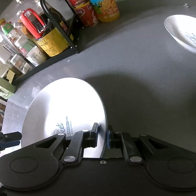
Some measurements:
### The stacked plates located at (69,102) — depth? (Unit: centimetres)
20.3 cm

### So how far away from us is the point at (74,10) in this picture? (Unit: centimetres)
29.3 cm

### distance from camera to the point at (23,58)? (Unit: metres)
0.330 m

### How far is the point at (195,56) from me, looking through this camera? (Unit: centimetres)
16.7 cm

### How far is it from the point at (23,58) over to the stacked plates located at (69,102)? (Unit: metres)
0.303 m

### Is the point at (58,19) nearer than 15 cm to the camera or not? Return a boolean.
false

